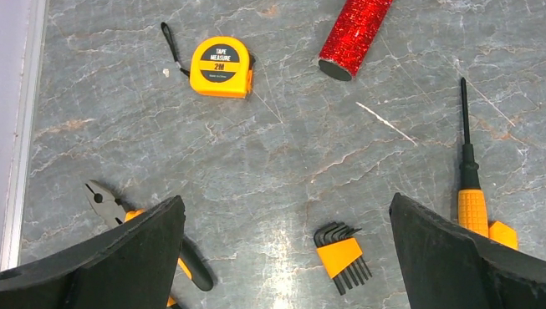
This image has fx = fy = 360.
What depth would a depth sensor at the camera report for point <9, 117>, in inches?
About 17.8 inches from the camera.
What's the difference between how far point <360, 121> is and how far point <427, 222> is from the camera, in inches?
That's about 9.2 inches.
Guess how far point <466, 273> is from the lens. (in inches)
Estimated at 3.3 inches.
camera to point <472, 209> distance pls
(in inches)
I'd estimate 11.5 inches.
